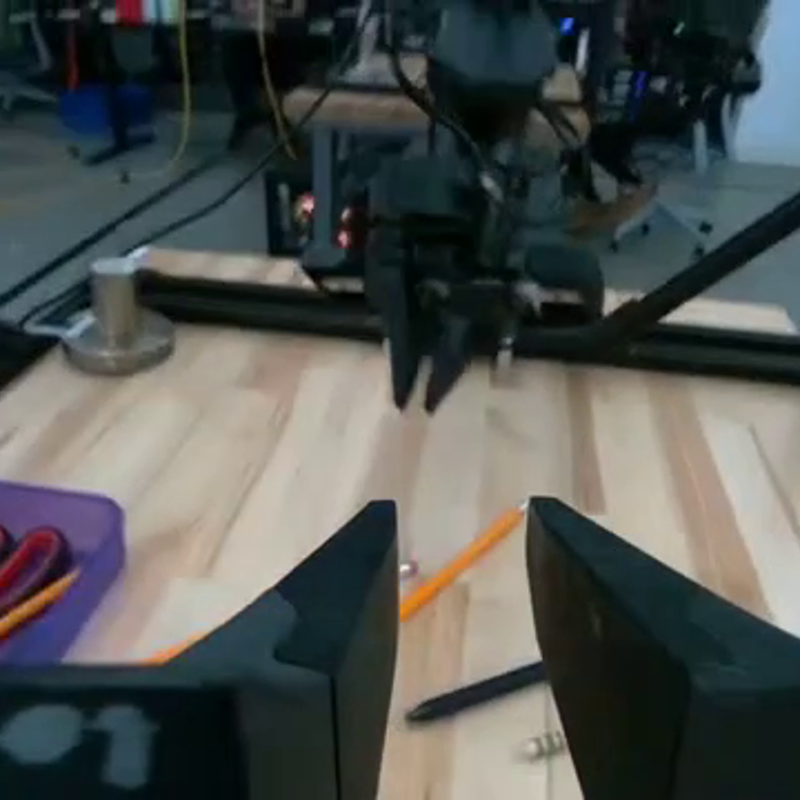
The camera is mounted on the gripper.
- Along the gripper's pointing direction, how far is the fingertip plane from the pencil near 505,523?
- 12.9in.
- What's the horizontal offset of the black pen from the tool tip in this view?
- About 0.9in right.
- How far ahead of the fingertips, along the approach axis, is the black pen?
- The black pen is 7.6in ahead.
- How far left or right of the fingertips is the pencil near 505,523?
- 2.2in right or so.
- Determine the vertical component, in the gripper camera image, of the black pen's offset from the gripper's pointing line.
- It's 8.1in down.
